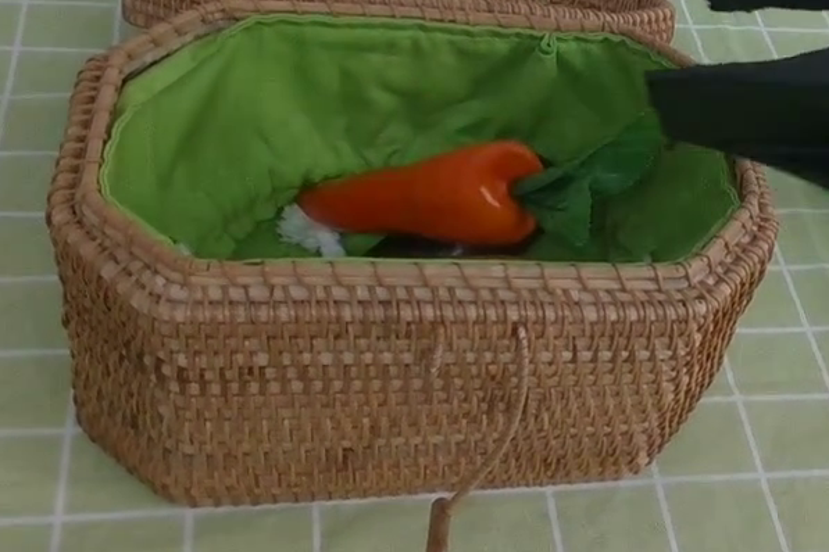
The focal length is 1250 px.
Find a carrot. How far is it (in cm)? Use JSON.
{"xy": [428, 193], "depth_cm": 52.2}
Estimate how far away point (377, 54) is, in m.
0.547
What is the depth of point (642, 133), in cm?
52.4
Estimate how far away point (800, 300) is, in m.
0.617
